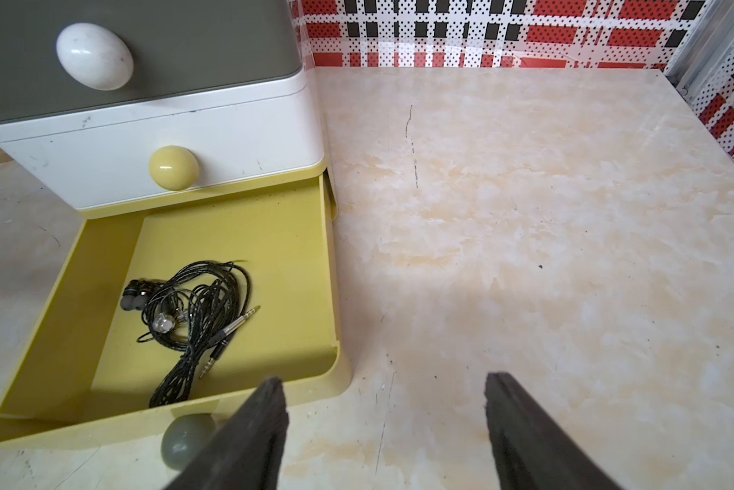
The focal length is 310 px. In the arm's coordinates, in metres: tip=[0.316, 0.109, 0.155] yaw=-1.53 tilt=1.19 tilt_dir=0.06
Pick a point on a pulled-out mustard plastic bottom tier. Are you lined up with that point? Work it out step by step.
Pulled-out mustard plastic bottom tier: at (88, 376)
Spot straight below the gripper: (396, 462)
Offset right in the picture ≈ -0.230 m
Offset up in the picture ≈ 0.046 m
Picture right, in the arm's axes = (cos(yaw), sin(yaw)) = (cos(-1.53), sin(-1.53)) = (0.041, -0.999)
Picture up, in the arm's axes = (-sin(yaw), cos(yaw)) = (0.999, 0.041)
Move = offset right × picture right + offset up × picture up = -0.230 × (0.041, -0.999) + 0.046 × (0.999, 0.041) = (0.037, 0.232) m
Target = tip + move = (0.316, 0.109) + (0.037, 0.232) = (0.353, 0.341) m
Distance to move = √(0.037² + 0.232²) = 0.235 m
Lined up (within 0.02 m)? 0.235 ≥ 0.02, so no
